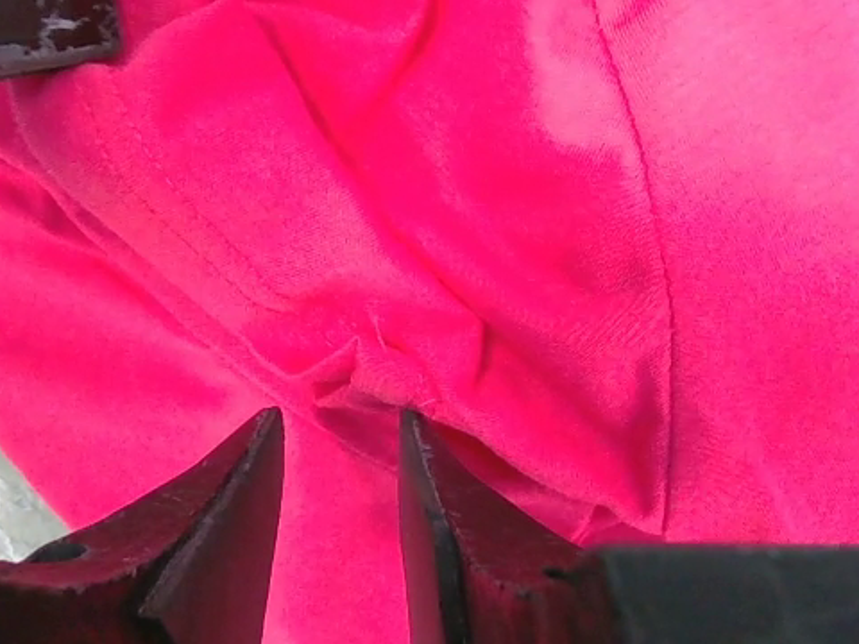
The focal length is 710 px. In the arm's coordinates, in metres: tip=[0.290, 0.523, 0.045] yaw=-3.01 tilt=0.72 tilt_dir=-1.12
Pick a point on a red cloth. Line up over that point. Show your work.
Red cloth: pixel (557, 183)
Where the gripper would land: (349, 416)
Gap right in the image ≈ 0.042 m
Gap up in the image ≈ 0.050 m
Image right, in the arm's axes = (cos(yaw), sin(yaw)) = (cos(-3.01), sin(-3.01)) = (-0.991, -0.131)
Image up, in the arm's axes = (-sin(yaw), cos(yaw)) = (0.131, -0.991)
Move = gap right · image right + gap up · image up = 0.042 · (-0.991, -0.131) + 0.050 · (0.131, -0.991) = (-0.035, -0.055) m
Target = tip + move = (0.290, 0.523) + (-0.035, -0.055) = (0.255, 0.468) m
Length of the move = √((-0.035)² + (-0.055)²) = 0.065 m
Lined up already (within 0.02 m)? 0.065 ≥ 0.02, so no
